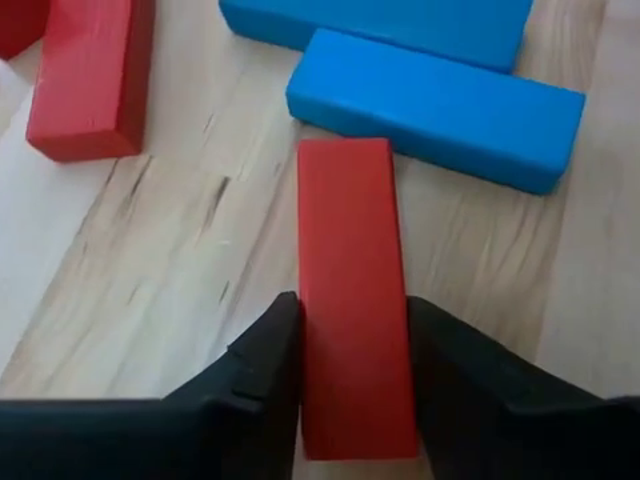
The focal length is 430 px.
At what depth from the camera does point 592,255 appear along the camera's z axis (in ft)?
0.285

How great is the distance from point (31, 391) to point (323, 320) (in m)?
0.066

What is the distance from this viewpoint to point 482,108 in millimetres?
94

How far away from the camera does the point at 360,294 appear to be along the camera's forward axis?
9.3cm

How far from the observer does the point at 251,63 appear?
109 millimetres

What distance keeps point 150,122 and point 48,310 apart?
0.051 metres

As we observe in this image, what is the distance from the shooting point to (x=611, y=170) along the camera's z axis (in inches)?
3.57

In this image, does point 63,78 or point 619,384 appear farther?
point 63,78

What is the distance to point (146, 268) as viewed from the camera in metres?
0.098

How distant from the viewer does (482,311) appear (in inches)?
3.41

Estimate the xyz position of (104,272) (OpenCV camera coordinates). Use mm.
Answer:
(-50, 8, 98)

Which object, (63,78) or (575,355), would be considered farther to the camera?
(63,78)

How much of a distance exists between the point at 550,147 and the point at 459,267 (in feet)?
0.099

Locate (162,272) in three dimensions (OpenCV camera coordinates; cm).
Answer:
(-3.6, 0.7, 9.8)

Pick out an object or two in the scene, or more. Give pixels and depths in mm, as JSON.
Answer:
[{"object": "blue block", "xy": [436, 104], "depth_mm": 96}, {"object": "red block", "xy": [352, 280], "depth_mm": 94}]

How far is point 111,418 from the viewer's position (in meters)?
0.034

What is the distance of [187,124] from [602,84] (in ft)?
0.314
